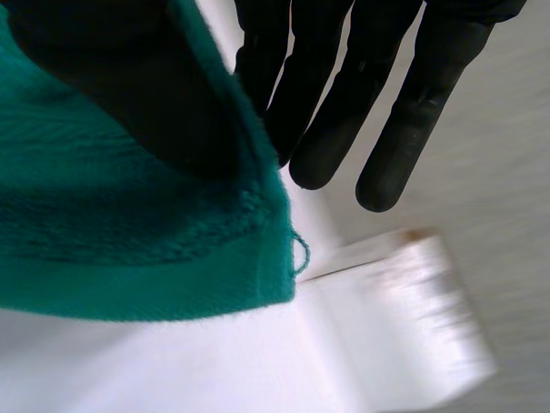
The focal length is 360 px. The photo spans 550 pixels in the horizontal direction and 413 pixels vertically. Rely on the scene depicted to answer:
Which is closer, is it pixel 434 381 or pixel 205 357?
pixel 205 357

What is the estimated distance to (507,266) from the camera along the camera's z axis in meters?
0.541

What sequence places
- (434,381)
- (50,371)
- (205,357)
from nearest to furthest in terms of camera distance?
(50,371) < (205,357) < (434,381)

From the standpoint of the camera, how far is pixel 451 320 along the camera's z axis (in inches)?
18.54

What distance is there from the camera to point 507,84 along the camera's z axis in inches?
19.36

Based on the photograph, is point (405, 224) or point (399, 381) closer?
point (399, 381)

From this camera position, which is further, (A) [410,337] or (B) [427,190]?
(B) [427,190]

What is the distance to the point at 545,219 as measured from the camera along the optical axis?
0.507 metres

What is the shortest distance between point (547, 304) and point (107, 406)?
1.930ft

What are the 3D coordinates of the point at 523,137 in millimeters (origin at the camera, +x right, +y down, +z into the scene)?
(346, -96, 497)

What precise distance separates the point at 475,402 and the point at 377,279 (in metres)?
0.344

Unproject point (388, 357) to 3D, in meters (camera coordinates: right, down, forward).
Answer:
(0.150, 0.199, 0.477)

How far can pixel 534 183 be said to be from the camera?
1.651 feet

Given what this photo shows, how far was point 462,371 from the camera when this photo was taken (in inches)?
18.33

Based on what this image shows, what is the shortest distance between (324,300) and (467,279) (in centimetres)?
24.7

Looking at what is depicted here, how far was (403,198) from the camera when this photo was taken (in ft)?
1.929

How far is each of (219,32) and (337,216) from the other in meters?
0.369

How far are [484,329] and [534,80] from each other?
1.243ft

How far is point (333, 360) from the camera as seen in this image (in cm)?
48.3

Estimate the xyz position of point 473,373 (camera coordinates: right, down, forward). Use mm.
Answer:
(258, 217, 469)

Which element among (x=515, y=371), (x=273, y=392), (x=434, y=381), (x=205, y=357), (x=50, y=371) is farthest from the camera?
(x=515, y=371)

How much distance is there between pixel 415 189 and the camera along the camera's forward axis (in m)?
0.576

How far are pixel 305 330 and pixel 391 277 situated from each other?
128 mm
